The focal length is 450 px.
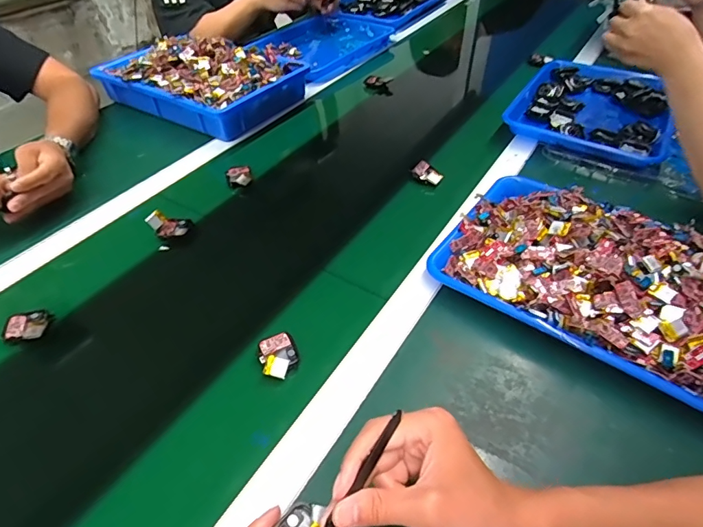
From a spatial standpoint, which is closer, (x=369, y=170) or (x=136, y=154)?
(x=136, y=154)

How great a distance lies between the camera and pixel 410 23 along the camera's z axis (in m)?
1.19

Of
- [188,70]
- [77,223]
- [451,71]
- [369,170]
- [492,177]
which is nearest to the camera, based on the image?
[77,223]

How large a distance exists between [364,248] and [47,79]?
65.4 centimetres

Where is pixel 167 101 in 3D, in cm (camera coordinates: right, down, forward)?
(-32.1, -28.2, 79.1)

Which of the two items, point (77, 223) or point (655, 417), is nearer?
point (655, 417)

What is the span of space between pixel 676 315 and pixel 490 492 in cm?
26.5

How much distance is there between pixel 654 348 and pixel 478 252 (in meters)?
0.19

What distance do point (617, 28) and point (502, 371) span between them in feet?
1.67

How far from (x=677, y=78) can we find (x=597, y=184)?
171 mm

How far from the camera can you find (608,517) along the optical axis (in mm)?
302

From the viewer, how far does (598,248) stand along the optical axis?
51.1cm

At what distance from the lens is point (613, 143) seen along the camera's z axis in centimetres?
69.0

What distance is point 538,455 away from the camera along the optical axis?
39.4 cm

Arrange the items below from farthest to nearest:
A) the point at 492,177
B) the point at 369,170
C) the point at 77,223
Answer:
the point at 369,170, the point at 492,177, the point at 77,223

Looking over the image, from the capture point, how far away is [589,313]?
454mm

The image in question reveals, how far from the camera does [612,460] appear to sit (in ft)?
1.28

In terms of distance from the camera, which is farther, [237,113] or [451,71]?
[451,71]

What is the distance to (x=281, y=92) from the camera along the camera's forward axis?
2.718 feet

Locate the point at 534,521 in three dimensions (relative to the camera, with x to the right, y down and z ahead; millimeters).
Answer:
(120, 168, 295)

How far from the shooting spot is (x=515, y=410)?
0.42m

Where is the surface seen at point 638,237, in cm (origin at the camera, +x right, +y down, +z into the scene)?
(31.3, -2.8, 49.4)

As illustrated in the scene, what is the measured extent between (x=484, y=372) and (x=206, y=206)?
0.45 m
